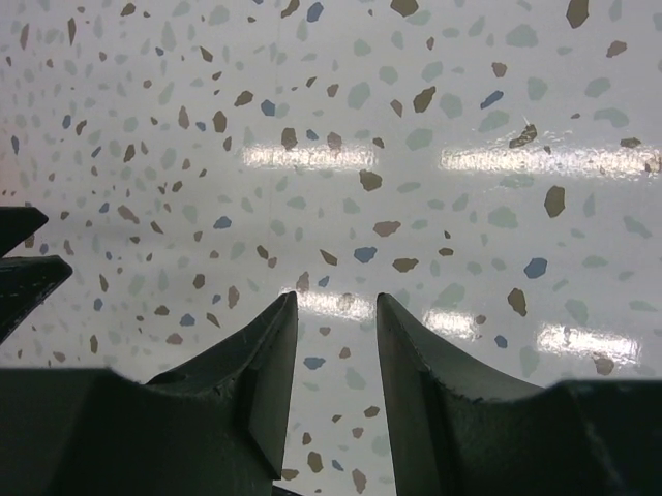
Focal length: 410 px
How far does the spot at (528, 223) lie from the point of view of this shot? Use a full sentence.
The spot at (528, 223) appears at a camera distance of 10.8 in.

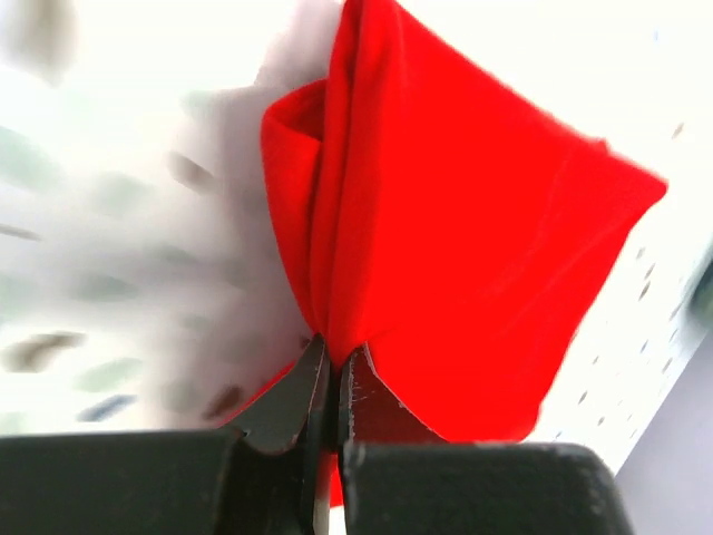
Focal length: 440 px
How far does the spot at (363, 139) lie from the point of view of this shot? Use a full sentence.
The spot at (363, 139) appears at a camera distance of 5.4 in.

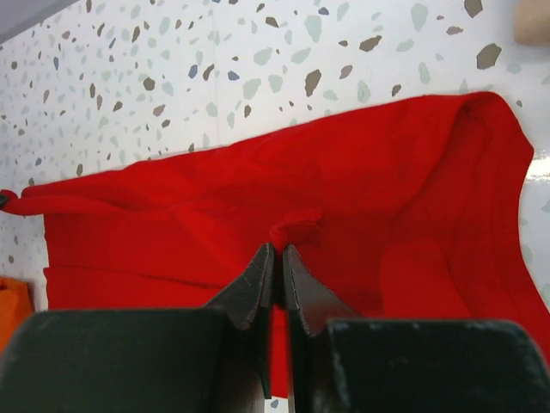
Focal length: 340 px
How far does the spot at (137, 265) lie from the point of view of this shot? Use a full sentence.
The spot at (137, 265) appears at a camera distance of 16.6 in.

